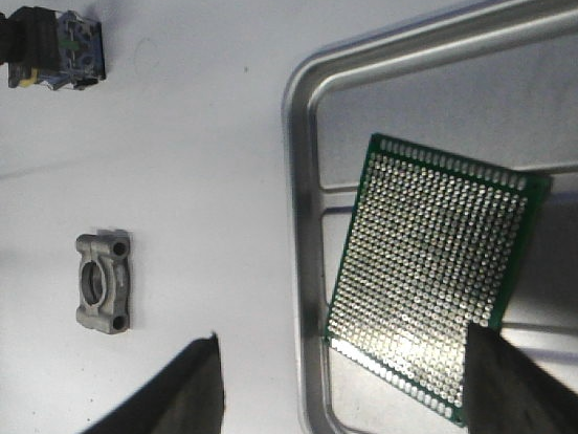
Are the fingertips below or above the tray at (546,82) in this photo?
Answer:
Below
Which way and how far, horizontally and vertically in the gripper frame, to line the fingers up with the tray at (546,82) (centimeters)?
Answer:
Right by 5.6 cm, then up by 5.9 cm
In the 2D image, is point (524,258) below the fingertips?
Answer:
No
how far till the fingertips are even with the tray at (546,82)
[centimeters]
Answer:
5.1 cm
